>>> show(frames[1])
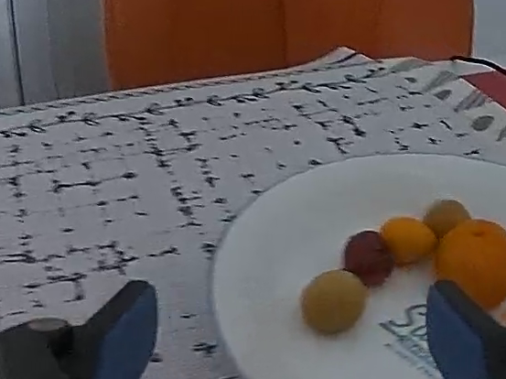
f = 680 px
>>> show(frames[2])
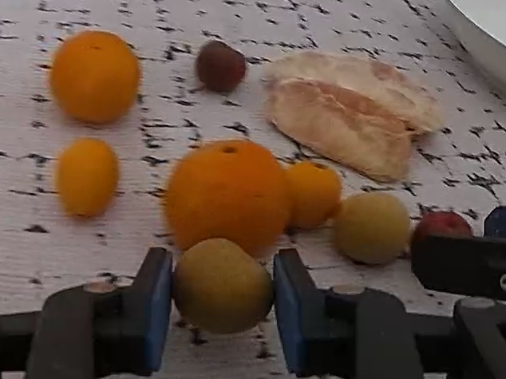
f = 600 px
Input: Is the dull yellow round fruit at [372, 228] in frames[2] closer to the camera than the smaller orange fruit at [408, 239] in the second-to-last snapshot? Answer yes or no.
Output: yes
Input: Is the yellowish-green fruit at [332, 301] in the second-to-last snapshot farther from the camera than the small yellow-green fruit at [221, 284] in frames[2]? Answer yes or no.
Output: yes
